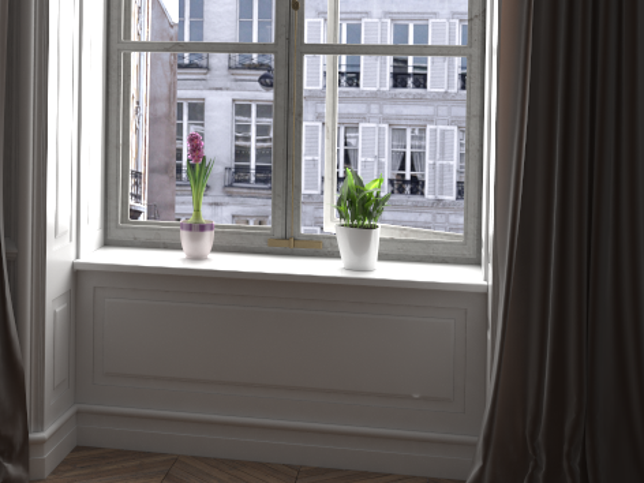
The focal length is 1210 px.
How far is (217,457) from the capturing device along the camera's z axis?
448 cm

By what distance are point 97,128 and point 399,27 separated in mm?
3199

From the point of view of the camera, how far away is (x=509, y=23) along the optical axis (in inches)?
147

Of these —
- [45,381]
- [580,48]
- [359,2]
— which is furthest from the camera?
[359,2]

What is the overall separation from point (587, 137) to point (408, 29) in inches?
149

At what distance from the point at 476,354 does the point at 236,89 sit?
140 inches

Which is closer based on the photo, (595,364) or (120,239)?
(595,364)

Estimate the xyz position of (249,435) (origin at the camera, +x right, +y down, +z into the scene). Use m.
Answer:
(-0.27, 0.69, 4.47)

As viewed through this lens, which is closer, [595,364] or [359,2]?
[595,364]

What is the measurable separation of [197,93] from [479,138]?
3.24 metres

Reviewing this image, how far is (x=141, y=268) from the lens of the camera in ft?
14.3

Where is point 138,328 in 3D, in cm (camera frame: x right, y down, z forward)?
(-67, 32, 446)

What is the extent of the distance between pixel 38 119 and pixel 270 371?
48.6 inches

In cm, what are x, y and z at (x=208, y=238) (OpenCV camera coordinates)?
(-42, -1, 451)

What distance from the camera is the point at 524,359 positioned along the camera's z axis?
3863 millimetres

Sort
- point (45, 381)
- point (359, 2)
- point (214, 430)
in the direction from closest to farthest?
point (45, 381)
point (214, 430)
point (359, 2)

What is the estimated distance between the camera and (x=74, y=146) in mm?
4339

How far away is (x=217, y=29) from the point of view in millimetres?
7412

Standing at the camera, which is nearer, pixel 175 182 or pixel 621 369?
pixel 621 369

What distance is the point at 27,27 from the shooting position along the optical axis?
3930 mm

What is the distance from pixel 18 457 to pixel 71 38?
4.78ft

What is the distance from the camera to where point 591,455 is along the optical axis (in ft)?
12.5

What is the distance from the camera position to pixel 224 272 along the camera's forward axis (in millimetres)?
4344
